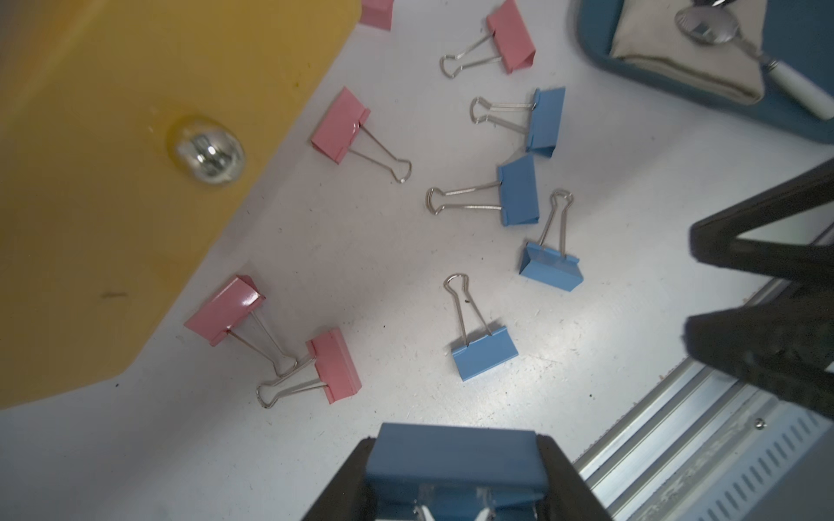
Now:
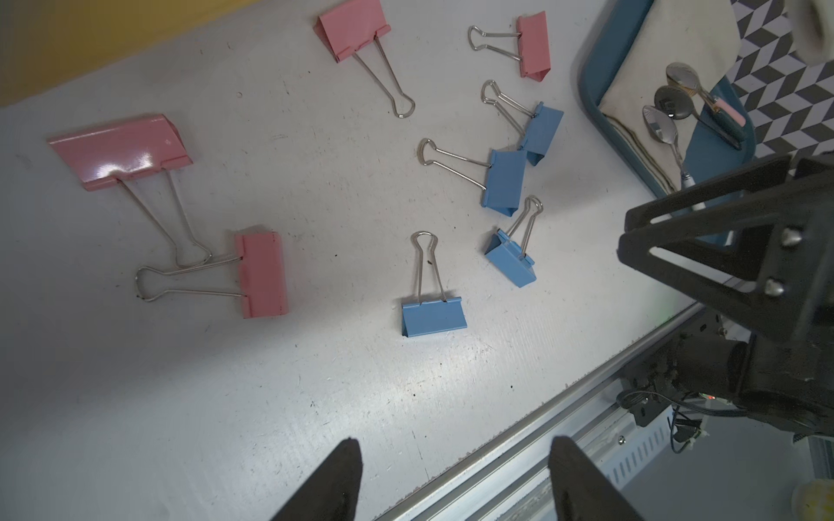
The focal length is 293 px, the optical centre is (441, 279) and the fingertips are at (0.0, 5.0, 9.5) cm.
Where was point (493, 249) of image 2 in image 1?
[527, 265]
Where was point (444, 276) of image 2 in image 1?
[484, 309]
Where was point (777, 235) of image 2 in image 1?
out of view
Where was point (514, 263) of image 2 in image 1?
[554, 271]
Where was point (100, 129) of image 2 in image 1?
[209, 302]
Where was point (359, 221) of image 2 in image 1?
[394, 289]
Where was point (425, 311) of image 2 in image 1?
[474, 350]
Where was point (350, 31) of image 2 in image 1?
[340, 134]
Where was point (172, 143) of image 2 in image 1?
[248, 292]
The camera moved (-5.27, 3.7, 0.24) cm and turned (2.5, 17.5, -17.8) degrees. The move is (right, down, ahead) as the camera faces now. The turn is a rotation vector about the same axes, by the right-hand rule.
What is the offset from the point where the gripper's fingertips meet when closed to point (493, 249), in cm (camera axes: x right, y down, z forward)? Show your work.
Match in image 1: (527, 265)
Lens distortion: small
With the camera's turn undone = (527, 265) rotated by (-2.5, -17.5, 17.8) degrees = (435, 290)
Parallax in x = 435 − 493 = -58 px
Pixels from centre = 435 − 441 = -6 px
Depth = (focal length × move right − pixels from centre × move ahead) / parallax = (293 × (-5.27) − (-6) × 0.24) / (-58) = (-1544.11 − (-1.44)) / (-58) = -1542.67 / (-58) = 26.6 cm
Right of the camera ≈ 4.7 cm
Down from the camera ≈ -2.5 cm
Offset = (right, down, depth) − fingertips = (4.7, -2.5, 26.6) − (0.0, 5.0, 9.5) = (4.7, -7.5, 17.1) cm
If I closed now, would that point be between the fingertips? no
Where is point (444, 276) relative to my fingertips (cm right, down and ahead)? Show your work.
Match in image 1: (484, 309)
Lens distortion: small
With the camera's turn undone = (484, 309) rotated by (-2.5, -17.5, 17.8) degrees = (382, 320)
Parallax in x = 382 − 444 = -62 px
Pixels from centre = 382 − 441 = -59 px
Depth = (focal length × move right − pixels from centre × move ahead) / parallax = (293 × (-5.27) − (-59) × 0.24) / (-62) = (-1544.11 − (-14.16)) / (-62) = -1529.95 / (-62) = 24.7 cm
Right of the camera = (x − centre x) × depth / focal length = (444 − 441) × 24.7 / 293 = 0.3 cm
Down from the camera = (y − centre y) × depth / focal length = (276 − 279) × 24.7 / 293 = -0.3 cm
Offset = (right, down, depth) − fingertips = (0.3, -0.3, 24.7) − (0.0, 5.0, 9.5) = (0.3, -5.3, 15.2) cm
If I closed now, would that point be between the fingertips? no
